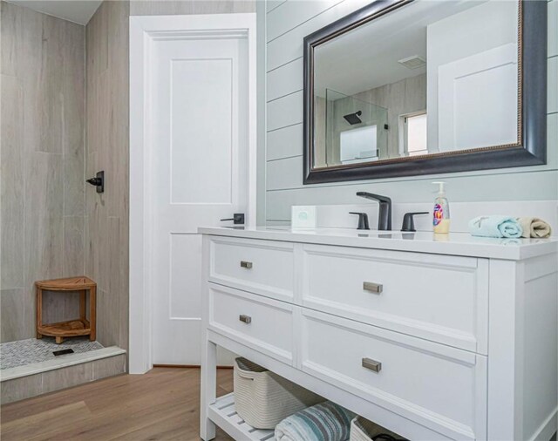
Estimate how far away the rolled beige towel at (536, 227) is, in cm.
102.1
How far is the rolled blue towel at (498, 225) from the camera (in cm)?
98.9
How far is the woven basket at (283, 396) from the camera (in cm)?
149.6
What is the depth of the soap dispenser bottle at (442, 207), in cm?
119.2
